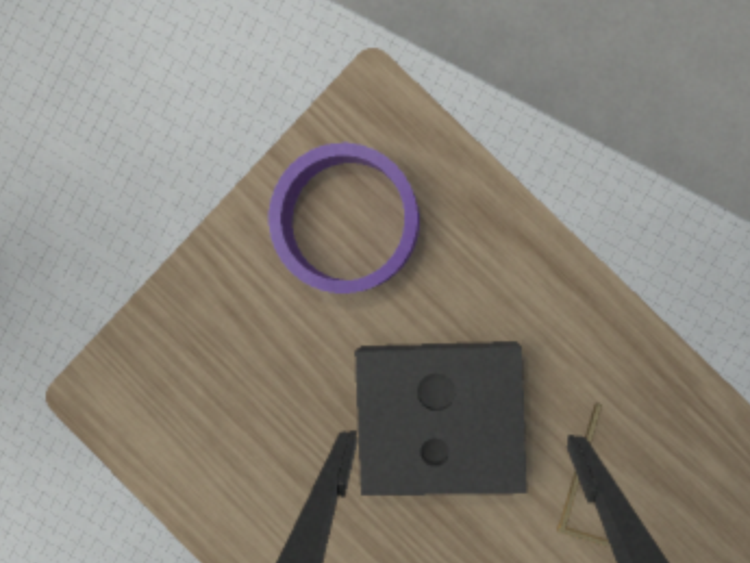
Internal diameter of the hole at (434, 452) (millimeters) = 17
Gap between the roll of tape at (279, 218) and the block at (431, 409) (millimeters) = 36
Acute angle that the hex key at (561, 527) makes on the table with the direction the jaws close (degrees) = 75
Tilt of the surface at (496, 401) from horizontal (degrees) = 0
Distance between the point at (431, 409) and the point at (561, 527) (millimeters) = 115
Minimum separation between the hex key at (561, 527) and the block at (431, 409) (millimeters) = 30
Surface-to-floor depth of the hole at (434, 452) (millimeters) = 9
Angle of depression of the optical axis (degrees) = 81
